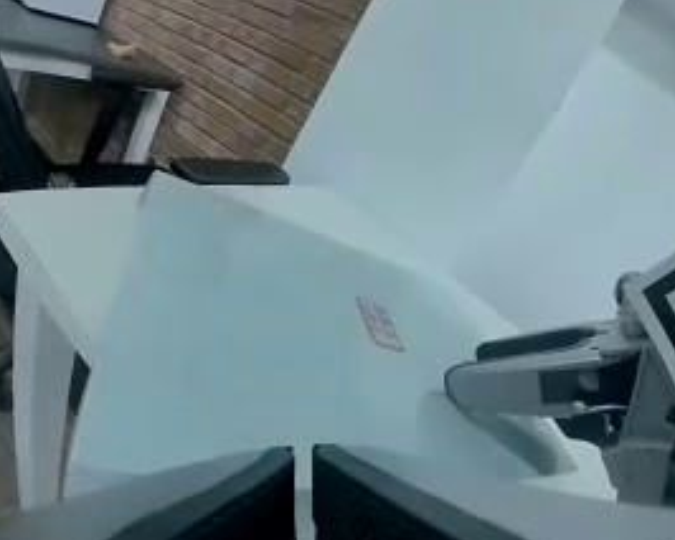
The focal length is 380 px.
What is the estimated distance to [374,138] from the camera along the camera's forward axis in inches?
28.10

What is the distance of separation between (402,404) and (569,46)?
2.207ft

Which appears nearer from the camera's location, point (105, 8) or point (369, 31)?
point (369, 31)

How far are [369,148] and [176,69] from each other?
80.6cm

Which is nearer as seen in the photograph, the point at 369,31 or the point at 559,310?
the point at 369,31

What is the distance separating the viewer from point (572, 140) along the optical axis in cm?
72.6

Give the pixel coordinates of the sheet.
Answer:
[242, 325]

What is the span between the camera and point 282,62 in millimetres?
955

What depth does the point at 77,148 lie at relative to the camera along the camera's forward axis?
1.37 meters

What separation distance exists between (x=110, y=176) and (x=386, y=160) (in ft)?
2.37

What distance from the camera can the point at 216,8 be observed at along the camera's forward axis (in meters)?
0.99

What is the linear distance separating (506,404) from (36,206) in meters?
0.34

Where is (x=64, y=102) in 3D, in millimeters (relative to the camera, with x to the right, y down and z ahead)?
(-1188, -743, 1352)

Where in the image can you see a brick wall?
(242, 8)

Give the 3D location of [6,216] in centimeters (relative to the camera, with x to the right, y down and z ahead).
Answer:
(-22.7, -3.7, 20.7)

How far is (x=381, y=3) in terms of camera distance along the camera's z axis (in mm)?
651

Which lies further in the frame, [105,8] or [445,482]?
[105,8]

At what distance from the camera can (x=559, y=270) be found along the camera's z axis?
31.00 inches

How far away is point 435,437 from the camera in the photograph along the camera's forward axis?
18.3 centimetres
